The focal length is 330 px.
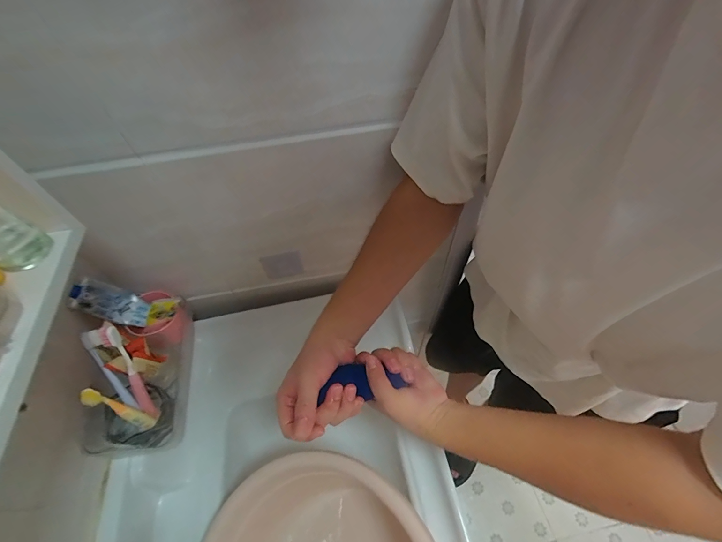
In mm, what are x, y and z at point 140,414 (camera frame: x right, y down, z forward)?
(-295, 192, 440)

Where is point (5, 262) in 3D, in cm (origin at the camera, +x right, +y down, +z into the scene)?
(-32.2, -0.8, 29.8)

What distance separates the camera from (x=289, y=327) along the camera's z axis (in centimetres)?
62.9

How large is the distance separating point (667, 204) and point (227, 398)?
0.617 meters

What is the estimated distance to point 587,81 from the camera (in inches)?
8.36

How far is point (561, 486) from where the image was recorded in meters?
0.297

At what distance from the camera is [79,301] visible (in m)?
0.453

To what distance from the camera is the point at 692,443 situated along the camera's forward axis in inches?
10.22

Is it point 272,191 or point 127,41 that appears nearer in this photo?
point 127,41

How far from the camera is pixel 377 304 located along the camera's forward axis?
42.5cm

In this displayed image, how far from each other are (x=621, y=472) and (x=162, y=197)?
0.574m

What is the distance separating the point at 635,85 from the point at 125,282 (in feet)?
2.176

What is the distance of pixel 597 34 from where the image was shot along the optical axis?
199mm

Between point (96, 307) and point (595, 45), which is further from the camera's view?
point (96, 307)

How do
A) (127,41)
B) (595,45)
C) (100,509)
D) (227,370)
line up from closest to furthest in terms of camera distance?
(595,45) < (127,41) < (100,509) < (227,370)

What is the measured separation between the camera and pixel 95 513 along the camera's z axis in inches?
17.20

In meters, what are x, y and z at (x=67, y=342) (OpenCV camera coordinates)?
(-0.394, 0.097, 0.442)

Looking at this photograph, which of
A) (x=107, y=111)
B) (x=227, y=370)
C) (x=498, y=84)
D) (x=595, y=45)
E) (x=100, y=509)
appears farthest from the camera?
(x=227, y=370)

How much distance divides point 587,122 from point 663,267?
0.112 metres

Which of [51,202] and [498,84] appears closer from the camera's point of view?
[498,84]

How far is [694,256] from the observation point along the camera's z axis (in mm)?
205

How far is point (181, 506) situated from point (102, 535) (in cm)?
9.2

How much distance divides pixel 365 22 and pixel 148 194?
338 millimetres
